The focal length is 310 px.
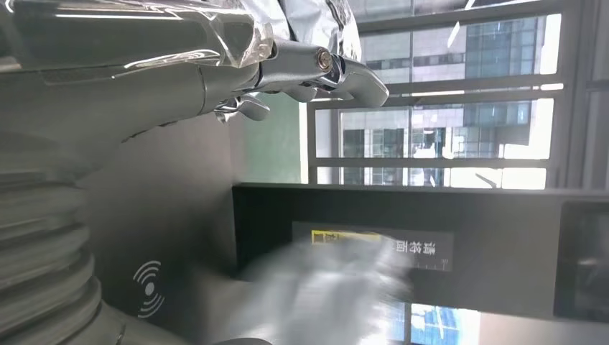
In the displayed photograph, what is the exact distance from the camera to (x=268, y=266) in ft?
1.429

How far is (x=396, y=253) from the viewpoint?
0.372 metres
